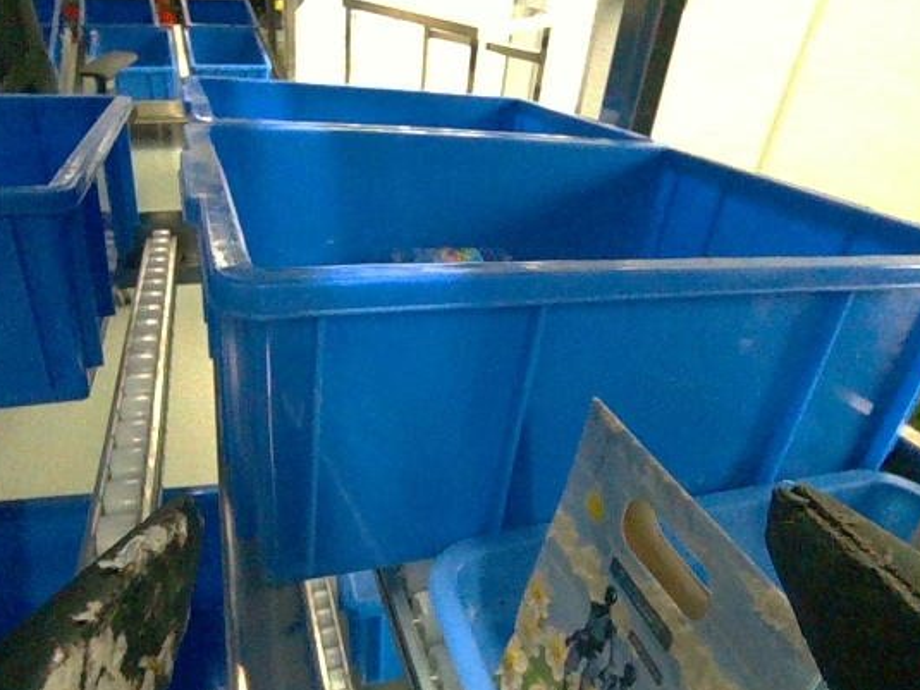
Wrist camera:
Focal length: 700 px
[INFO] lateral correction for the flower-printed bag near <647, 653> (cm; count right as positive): +6
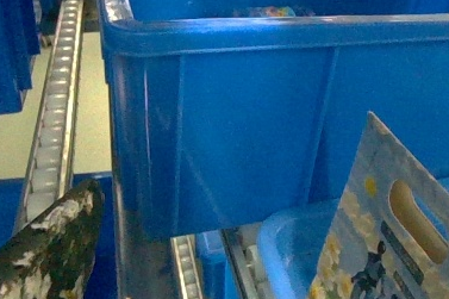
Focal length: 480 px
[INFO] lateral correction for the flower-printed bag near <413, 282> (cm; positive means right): +6
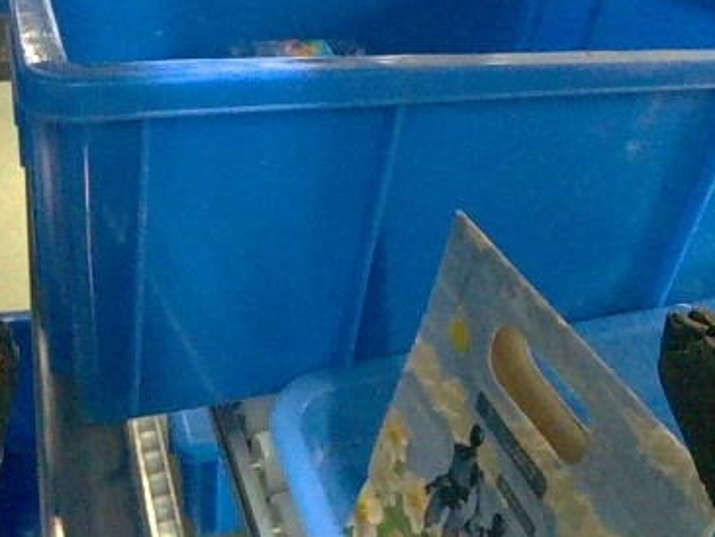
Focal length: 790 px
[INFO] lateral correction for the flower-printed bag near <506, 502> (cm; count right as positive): +6
